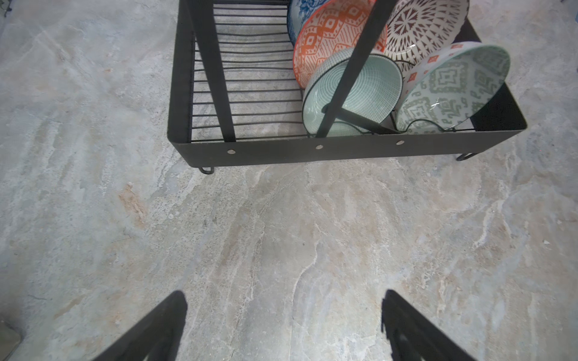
tool-frame move to the rack seen at (x=253, y=108)	Left: 4.1 cm, up: 4.8 cm, forward: 25.3 cm
tool-frame move to the bowl seen at (x=456, y=79)	Right: 22.8 cm, up: 8.4 cm, forward: 22.8 cm
